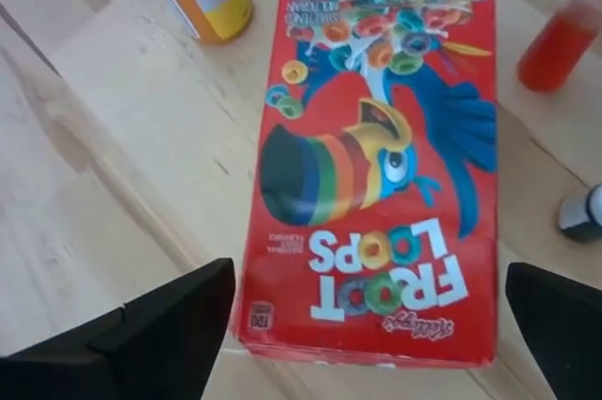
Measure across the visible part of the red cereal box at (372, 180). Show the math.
Actual span ≈ 7.1 cm
Endpoints: (256, 180), (495, 180)
Apparent span = 495 - 256 = 239 px
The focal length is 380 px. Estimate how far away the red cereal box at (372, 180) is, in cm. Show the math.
Depth = focal length × actual span / apparent span = 380 × 7.1 / 239 = 11.3 cm
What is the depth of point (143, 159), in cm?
16.8
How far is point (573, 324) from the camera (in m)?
0.081
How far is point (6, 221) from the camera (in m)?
0.168
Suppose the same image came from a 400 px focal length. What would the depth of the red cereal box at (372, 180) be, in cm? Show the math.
Depth = focal length × actual span / apparent span = 400 × 7.1 / 239 = 11.9 cm
